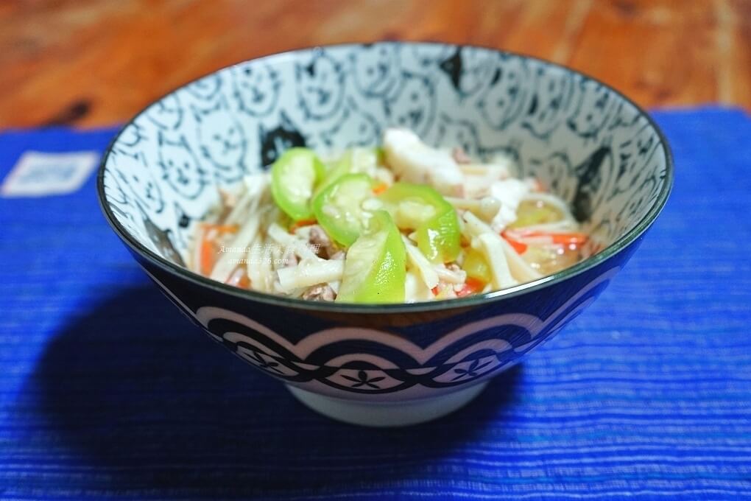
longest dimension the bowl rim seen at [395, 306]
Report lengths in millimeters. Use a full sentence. The longest side of the bowl rim seen at [395, 306] is approximately 131 mm.
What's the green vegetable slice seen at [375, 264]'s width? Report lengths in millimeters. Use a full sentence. The green vegetable slice seen at [375, 264] measures 16 mm across.
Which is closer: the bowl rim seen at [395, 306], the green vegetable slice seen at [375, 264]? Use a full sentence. Comparing the bowl rim seen at [395, 306] with the green vegetable slice seen at [375, 264], the nearer to the camera is the bowl rim.
